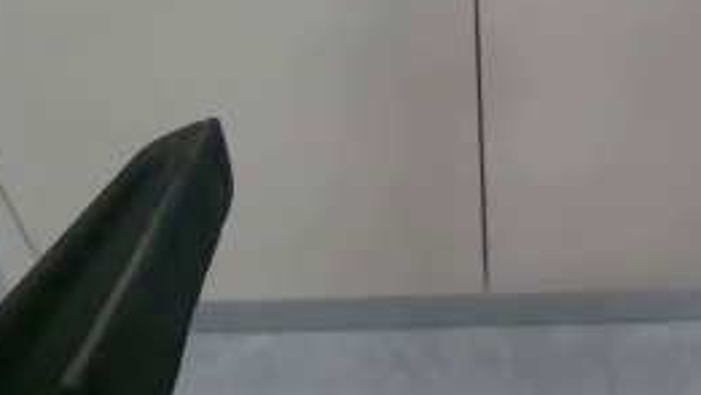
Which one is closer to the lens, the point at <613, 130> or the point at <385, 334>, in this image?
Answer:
The point at <613, 130>.
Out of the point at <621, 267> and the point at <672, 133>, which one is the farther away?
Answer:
The point at <621, 267>.
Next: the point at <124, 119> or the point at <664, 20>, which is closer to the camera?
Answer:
The point at <664, 20>.
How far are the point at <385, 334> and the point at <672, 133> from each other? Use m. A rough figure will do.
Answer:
0.41 meters.
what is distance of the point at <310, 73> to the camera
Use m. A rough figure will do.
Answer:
0.69 meters.
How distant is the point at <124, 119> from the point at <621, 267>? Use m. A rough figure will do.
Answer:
0.46 meters.
